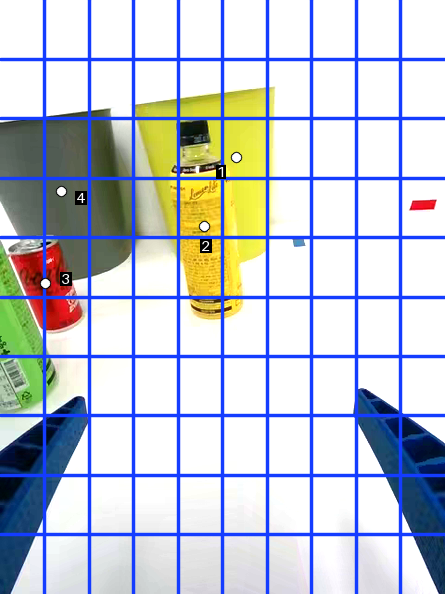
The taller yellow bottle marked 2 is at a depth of 36.0 cm.
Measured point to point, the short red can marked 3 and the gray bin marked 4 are 15.7 cm apart.
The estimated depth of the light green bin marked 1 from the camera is 46.4 cm.
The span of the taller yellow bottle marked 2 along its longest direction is 19.5 cm.
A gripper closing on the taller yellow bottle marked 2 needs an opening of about 6.4 cm.
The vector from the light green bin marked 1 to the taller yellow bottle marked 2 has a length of 15.5 cm.
